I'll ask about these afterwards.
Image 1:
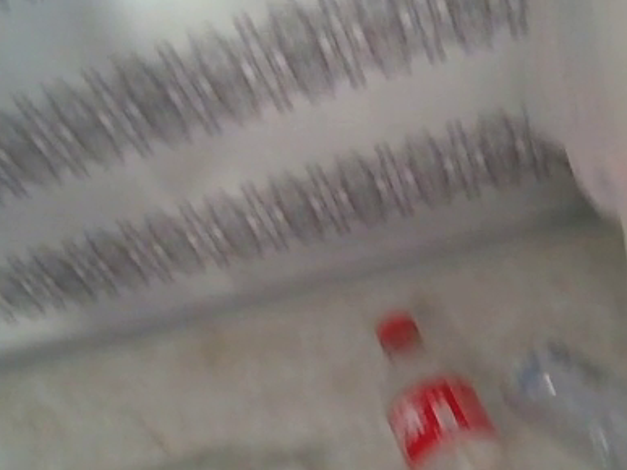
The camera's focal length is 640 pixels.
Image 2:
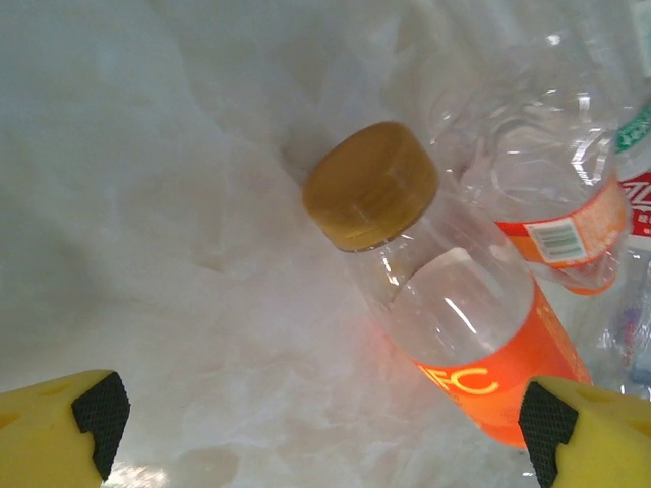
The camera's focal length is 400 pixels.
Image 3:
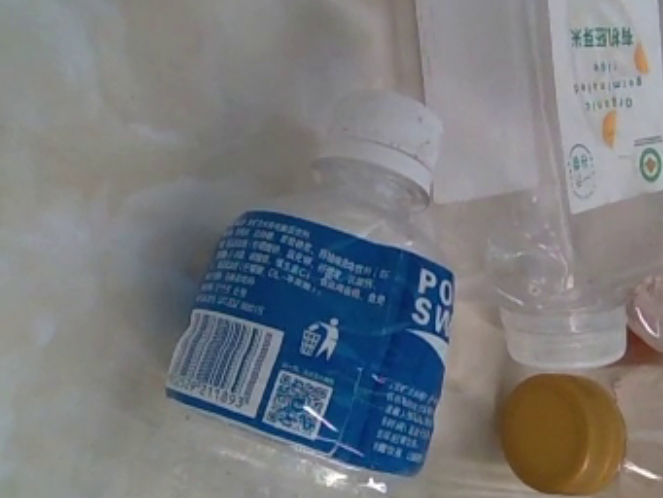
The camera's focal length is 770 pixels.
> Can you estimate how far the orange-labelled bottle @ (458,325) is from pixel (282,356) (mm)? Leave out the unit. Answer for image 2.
64
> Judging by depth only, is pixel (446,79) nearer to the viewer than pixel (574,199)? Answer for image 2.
no
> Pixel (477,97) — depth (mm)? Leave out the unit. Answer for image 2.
151
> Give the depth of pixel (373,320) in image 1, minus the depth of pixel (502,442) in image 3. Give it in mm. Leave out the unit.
259
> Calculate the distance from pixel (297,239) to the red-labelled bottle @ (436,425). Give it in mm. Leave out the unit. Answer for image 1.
253
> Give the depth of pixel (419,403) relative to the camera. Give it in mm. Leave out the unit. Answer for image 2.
207
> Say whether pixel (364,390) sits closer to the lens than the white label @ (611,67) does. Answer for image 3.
yes
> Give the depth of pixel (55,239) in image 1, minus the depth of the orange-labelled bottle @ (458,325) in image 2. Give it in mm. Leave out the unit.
459
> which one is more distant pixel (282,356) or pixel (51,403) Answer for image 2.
pixel (282,356)
